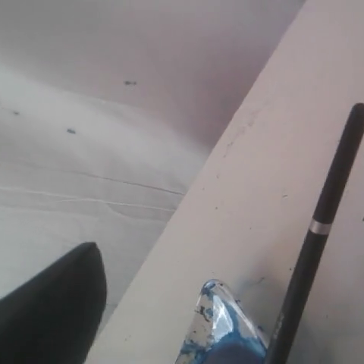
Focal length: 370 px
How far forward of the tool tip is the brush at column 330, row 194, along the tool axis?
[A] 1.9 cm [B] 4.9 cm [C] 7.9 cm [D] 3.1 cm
B
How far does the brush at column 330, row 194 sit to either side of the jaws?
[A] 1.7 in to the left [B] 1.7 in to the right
B
